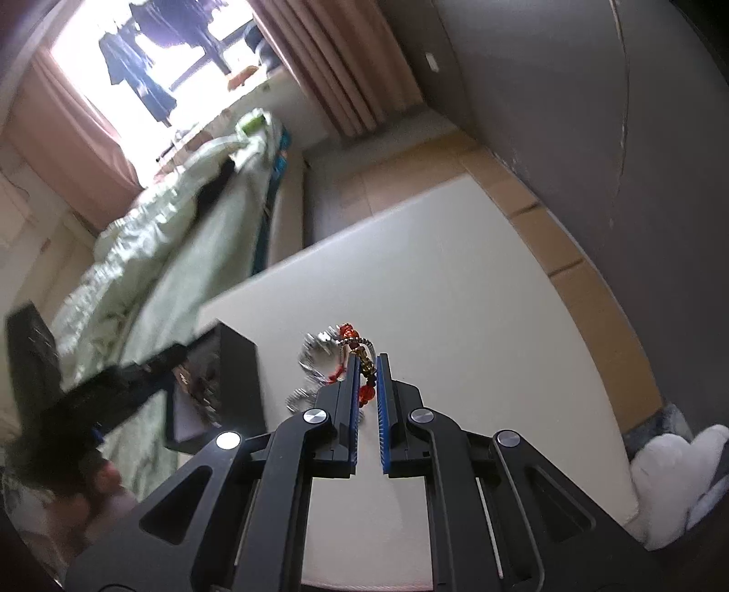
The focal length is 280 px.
Please identify which of the point at 298,243 and the point at 477,369 is nearest the camera.
(a) the point at 477,369
(b) the point at 298,243
a
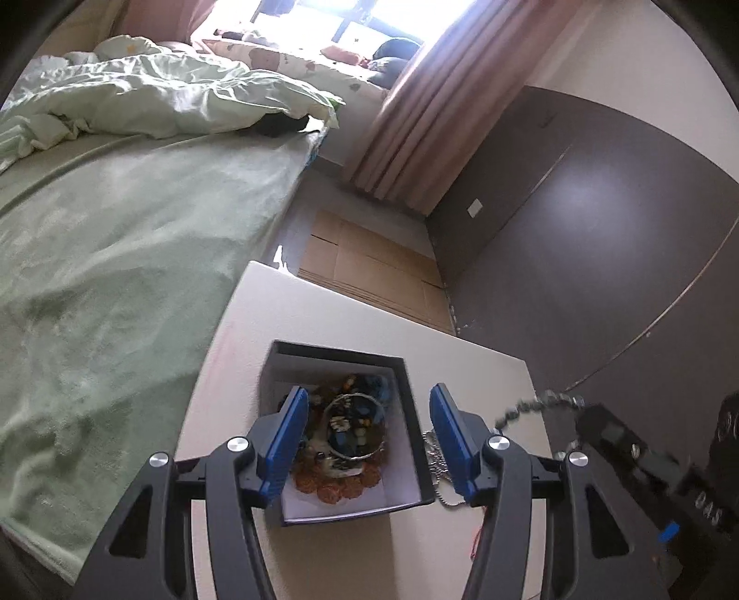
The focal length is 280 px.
Please identify which of the point at 463,301 and the point at 426,242 is nearest the camera.
(a) the point at 463,301
(b) the point at 426,242
a
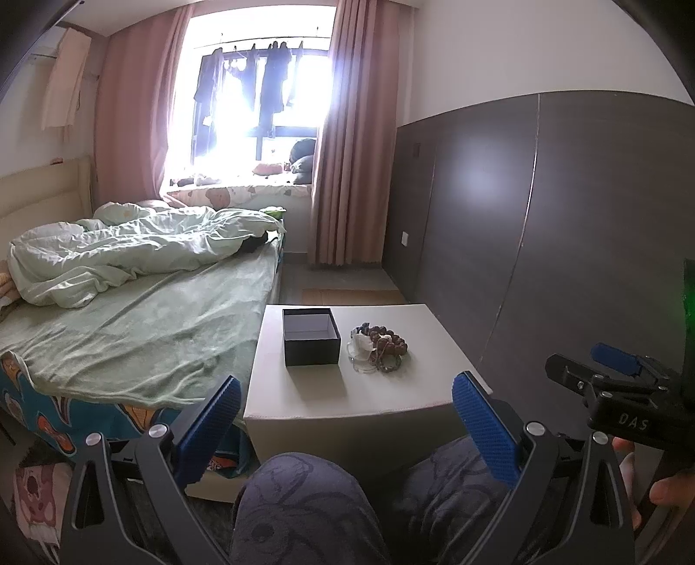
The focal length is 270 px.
Please identify which of the point at 513,154 and the point at 564,287 is nearest the camera.
(a) the point at 564,287
(b) the point at 513,154
a
